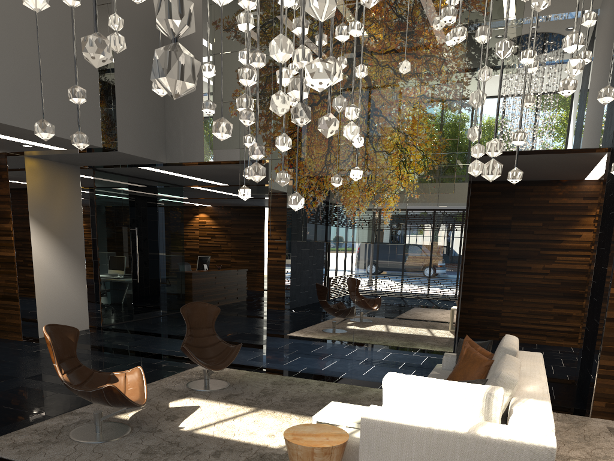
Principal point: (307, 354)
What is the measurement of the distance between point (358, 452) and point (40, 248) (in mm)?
7142

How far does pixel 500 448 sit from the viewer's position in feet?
8.86

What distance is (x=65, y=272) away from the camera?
8747 mm

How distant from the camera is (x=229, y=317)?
1128 centimetres

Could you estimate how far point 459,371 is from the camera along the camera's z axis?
4.52 m

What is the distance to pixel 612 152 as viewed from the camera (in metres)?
5.76

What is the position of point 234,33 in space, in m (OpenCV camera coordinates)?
(-0.89, -3.94, 6.36)

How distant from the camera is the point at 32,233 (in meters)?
8.10

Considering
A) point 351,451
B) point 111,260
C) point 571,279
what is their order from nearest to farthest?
point 351,451
point 571,279
point 111,260

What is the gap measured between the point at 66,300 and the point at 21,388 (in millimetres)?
3586

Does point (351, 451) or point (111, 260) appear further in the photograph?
point (111, 260)

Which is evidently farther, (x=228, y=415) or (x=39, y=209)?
(x=39, y=209)

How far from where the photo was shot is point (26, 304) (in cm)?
812

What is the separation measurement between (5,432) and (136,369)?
1181mm

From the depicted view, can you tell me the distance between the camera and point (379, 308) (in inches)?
285

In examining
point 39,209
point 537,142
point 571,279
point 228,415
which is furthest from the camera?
point 571,279

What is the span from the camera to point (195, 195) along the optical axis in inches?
544

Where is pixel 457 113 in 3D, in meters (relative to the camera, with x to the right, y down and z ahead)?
(1.62, -2.59, 5.57)

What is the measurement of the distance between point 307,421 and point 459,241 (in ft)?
11.1

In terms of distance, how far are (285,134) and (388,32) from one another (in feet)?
17.2

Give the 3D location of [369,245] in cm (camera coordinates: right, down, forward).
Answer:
(86, -151, 713)

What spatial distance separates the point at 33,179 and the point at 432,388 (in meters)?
7.62

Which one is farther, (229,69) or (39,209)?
(39,209)
